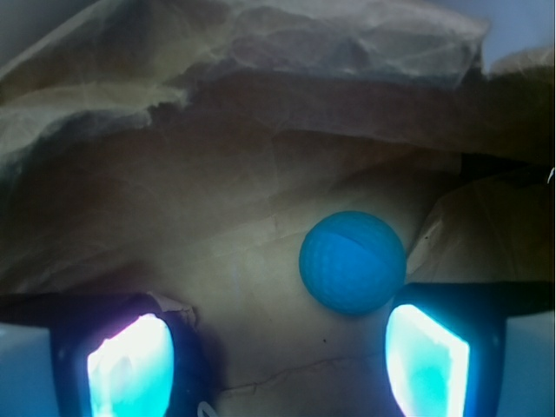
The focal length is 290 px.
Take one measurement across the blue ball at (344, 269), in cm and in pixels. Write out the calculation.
Physical size ≈ 3.8 cm
Edge pixels: (316, 298), (388, 226)
Size in the image = √((388 − 316)² + (298 − 226)²) = 102 px
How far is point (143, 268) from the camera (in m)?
0.139
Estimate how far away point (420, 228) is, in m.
0.127
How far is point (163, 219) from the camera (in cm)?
13.0
